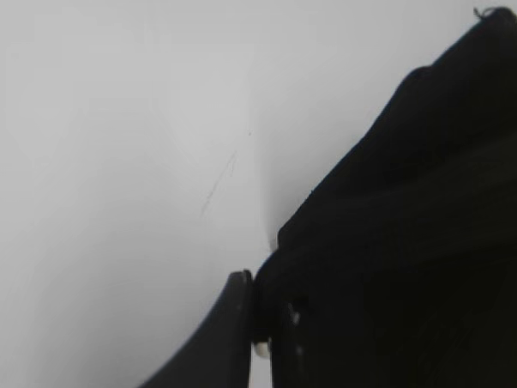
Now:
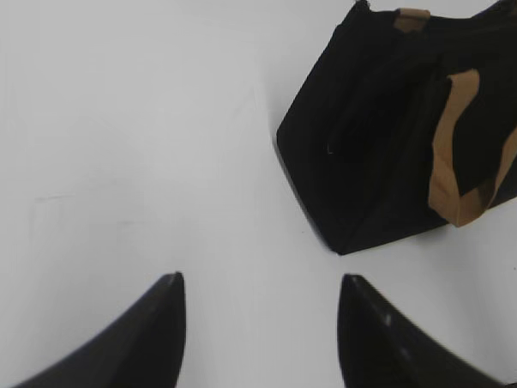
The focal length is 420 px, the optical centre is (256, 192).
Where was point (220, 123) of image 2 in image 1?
[121, 196]
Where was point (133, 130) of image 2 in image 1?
out of view
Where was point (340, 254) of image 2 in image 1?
out of view
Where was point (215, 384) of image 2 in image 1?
out of view
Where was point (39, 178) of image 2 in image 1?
out of view
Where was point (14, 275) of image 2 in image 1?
out of view
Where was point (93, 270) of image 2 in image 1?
out of view
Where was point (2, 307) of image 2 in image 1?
out of view
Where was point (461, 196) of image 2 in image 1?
out of view
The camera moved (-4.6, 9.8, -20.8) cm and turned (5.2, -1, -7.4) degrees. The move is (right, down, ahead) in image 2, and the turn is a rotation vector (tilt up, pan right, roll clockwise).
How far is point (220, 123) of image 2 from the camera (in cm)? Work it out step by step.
Match in image 1: (121, 196)
Lens distortion: small
Corrected for the turn = (121, 196) rotated by (-5.2, 1, 7.4) degrees = (127, 217)
Parallax in y = 217 − 123 = 94 px
Pixels from centre = 217 − 192 = 25 px
Depth = (focal length × move down − pixels from centre × move ahead) ÷ parallax = (420 × 9.8 − 25 × (-20.8)) ÷ 94 = (4116 − (-520)) ÷ 94 = 4636 ÷ 94 = 49.3 cm
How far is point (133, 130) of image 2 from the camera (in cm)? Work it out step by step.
Match in image 1: out of view, so can't triangulate
Estimated depth ≈ 47.0 cm
